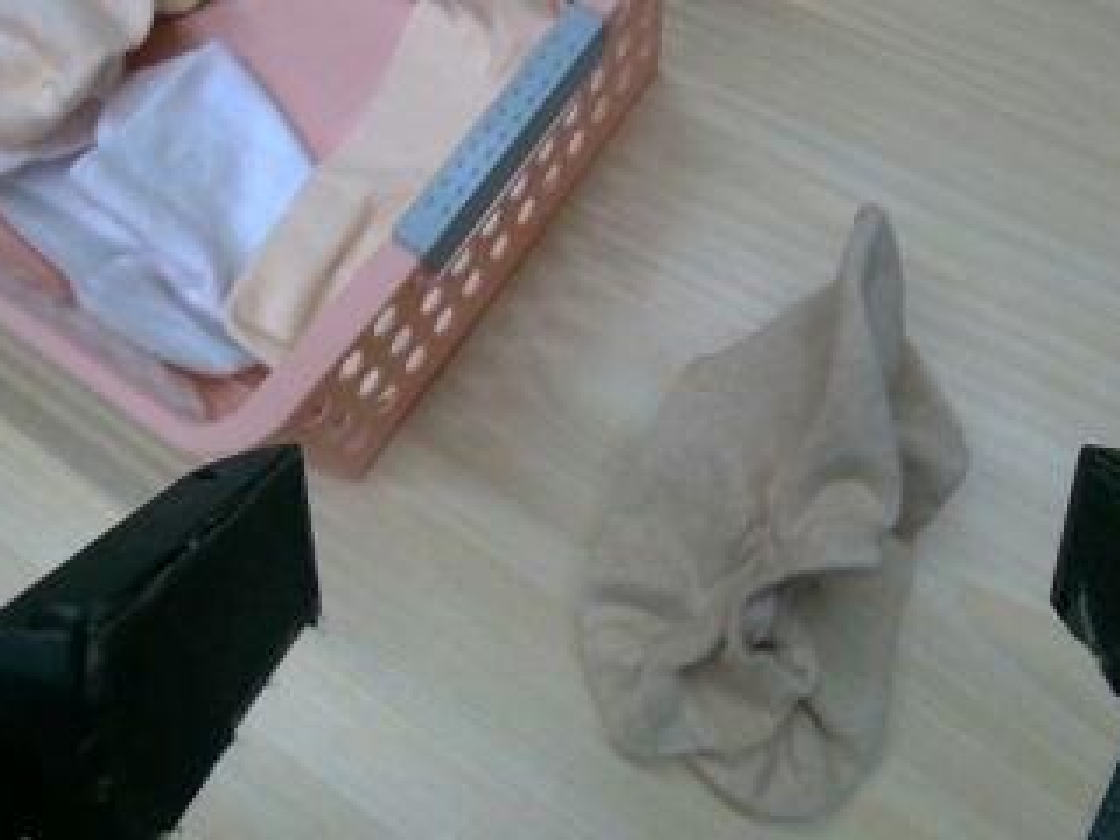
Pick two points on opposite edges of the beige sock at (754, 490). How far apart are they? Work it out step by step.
True span: about 8.5 cm
Edges: (643, 456), (907, 538)
Span in the image = sqrt((907 - 643)^2 + (538 - 456)^2) = 276 px
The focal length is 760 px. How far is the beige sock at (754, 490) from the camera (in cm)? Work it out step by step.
Distance = focal length * true span / span in the image = 760 * 8.5 / 276 = 23.4 cm
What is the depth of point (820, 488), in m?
0.23
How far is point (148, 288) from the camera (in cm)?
25.6
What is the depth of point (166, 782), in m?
0.06
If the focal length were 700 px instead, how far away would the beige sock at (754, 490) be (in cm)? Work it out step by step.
Distance = focal length * true span / span in the image = 700 * 8.5 / 276 = 21.6 cm
